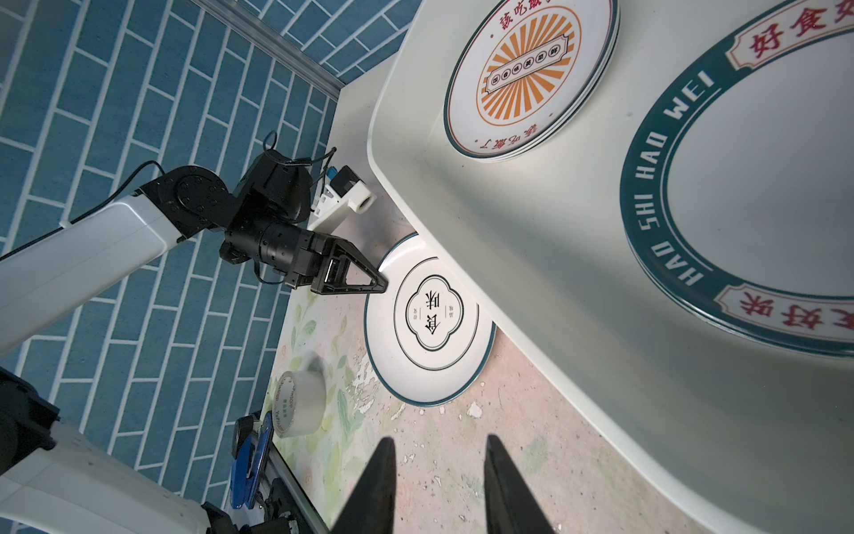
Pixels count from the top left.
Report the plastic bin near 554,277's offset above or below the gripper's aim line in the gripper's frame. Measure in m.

The up/down move of the end effector in its own frame that lines it up with the plastic bin near 554,277 is 0.027 m down.

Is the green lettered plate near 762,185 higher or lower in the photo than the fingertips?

In the photo, the green lettered plate near 762,185 appears higher than the fingertips.

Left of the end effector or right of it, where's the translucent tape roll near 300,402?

Left, that's it.

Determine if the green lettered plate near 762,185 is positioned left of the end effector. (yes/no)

No

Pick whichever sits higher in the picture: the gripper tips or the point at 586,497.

In the picture, the gripper tips appear higher than the point at 586,497.

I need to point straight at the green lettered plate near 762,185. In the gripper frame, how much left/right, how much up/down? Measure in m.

To center the green lettered plate near 762,185 on the tool axis, the gripper moves 0.196 m to the right and 0.055 m up.

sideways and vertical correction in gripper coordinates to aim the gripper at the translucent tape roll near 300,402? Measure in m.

Move the gripper 0.197 m to the left and 0.271 m down.

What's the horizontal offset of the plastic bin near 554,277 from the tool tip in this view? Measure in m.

It's 0.106 m to the right.

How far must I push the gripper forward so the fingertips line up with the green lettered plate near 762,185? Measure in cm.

It's 11.9 cm.

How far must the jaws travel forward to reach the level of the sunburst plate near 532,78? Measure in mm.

The sunburst plate near 532,78 is 282 mm ahead.

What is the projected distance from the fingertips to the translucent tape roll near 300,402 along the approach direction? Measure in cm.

Estimated 26.7 cm.

